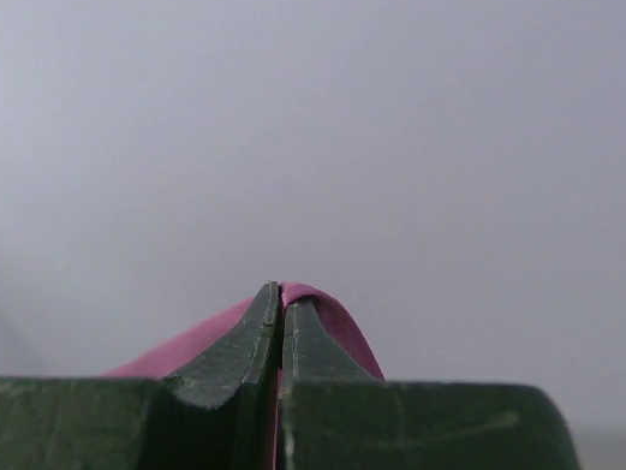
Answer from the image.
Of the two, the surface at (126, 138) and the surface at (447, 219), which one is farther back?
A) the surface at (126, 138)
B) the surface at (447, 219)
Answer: A) the surface at (126, 138)
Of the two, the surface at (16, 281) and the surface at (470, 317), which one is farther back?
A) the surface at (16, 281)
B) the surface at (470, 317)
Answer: A) the surface at (16, 281)
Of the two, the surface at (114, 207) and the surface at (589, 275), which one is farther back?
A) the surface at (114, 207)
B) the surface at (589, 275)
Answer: A) the surface at (114, 207)
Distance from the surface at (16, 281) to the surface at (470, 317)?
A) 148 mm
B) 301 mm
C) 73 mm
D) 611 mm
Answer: D) 611 mm
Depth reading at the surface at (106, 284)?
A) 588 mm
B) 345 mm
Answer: A) 588 mm
